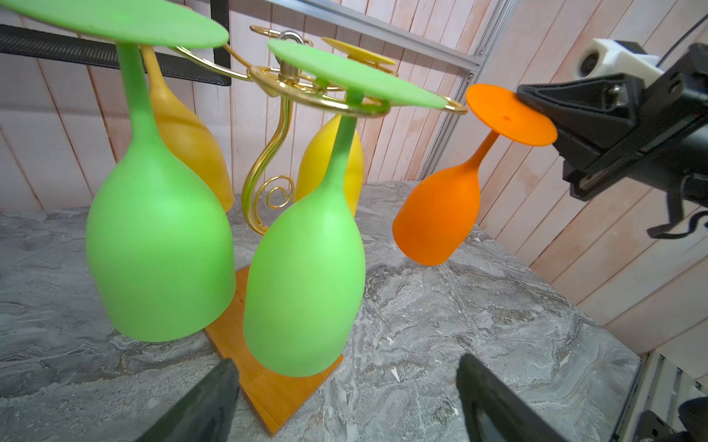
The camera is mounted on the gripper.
- range to point <553, 398>: 0.40m
- farthest of point <535, 317> and point <318, 340>: Point <535, 317>
- nearer the camera, point <641, 233> or point <93, 221>: Point <93, 221>
- Euclidean point <641, 233>–point <318, 340>: 0.79m
- point <103, 252> observed depth: 0.13m
- measured distance point <545, 312> to point <553, 398>: 0.20m
